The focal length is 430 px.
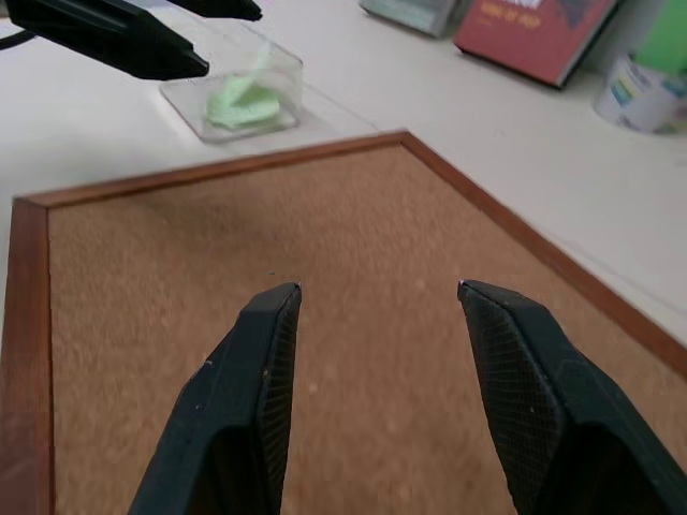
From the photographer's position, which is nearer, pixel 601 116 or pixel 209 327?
pixel 209 327

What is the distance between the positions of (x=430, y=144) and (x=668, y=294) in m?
0.208

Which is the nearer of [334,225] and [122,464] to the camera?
[122,464]

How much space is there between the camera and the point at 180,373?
173 mm

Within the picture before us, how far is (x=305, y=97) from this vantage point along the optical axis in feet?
1.381

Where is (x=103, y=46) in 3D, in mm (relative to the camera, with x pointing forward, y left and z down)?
(186, 104, -94)

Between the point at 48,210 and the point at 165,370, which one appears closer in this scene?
the point at 165,370

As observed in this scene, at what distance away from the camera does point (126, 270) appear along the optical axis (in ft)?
0.709

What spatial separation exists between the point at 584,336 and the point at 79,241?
10.71 inches

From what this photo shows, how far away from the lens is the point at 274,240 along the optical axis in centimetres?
24.5

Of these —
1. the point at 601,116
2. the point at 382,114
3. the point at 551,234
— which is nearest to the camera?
the point at 551,234

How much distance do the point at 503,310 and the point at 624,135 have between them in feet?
1.520

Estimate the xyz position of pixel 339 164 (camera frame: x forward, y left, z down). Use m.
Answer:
(0.319, -0.002, -0.070)

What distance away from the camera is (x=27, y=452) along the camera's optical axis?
0.145 m

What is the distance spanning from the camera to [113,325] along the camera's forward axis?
189 millimetres

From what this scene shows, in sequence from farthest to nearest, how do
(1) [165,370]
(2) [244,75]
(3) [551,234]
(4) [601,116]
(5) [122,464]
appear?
(4) [601,116], (2) [244,75], (3) [551,234], (1) [165,370], (5) [122,464]

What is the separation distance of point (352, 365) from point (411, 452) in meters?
0.044

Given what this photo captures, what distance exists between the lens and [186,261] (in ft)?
0.738

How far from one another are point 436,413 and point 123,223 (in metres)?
0.200

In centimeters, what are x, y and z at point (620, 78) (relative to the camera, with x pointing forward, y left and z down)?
(44.7, -30.6, -19.3)

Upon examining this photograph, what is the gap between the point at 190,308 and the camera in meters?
0.201

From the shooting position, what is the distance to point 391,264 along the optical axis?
23.9 centimetres

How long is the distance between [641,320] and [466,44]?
0.470 metres
